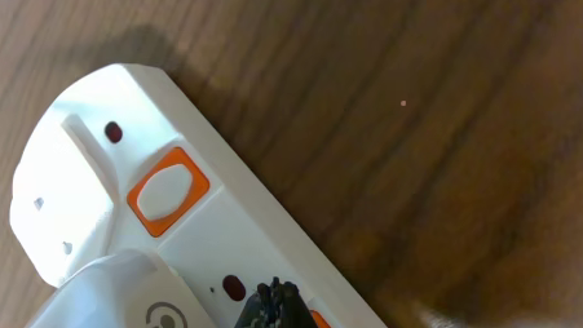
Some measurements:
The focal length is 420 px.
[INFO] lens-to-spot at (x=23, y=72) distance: 7 inches.
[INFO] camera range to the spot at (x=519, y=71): 4 inches.
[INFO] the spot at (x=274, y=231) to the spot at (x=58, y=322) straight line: 2 inches.
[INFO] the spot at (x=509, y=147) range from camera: 4 inches.
